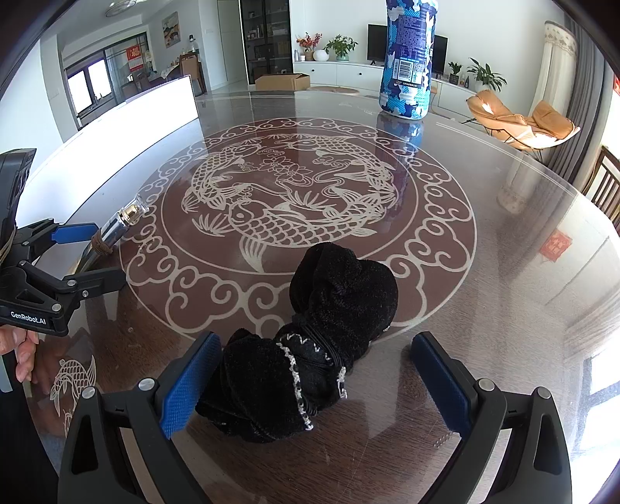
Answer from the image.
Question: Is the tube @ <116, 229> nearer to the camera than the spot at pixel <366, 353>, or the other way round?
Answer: the spot at pixel <366, 353>

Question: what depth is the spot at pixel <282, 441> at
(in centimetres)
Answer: 8.9cm

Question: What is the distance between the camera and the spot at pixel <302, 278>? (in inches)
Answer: 4.5in

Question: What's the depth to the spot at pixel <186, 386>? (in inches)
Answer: 2.8in

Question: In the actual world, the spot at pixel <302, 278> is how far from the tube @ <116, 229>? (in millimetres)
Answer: 174mm

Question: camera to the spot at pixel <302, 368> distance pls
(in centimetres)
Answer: 8.4cm

